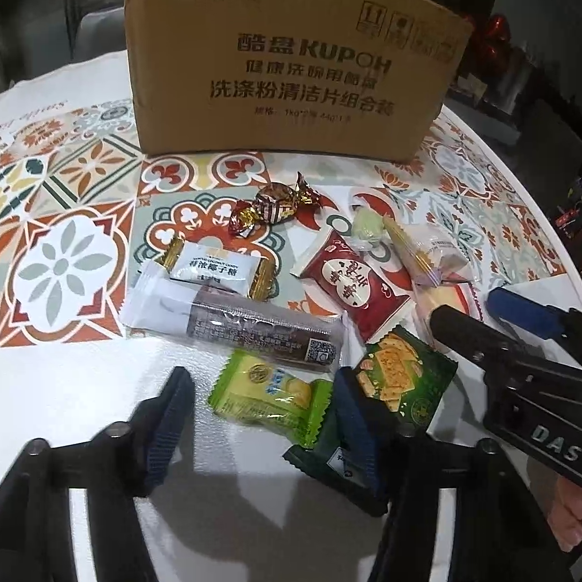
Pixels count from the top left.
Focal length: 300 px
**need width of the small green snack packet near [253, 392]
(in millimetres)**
Probably around 24 mm.

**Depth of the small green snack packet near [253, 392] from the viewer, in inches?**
About 5 in.

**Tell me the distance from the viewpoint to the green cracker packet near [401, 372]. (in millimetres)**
That's 125 mm.

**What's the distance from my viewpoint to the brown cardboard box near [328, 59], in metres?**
Approximately 0.14 m.

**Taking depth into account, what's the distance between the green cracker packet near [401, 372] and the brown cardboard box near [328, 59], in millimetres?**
It comes to 188 mm.

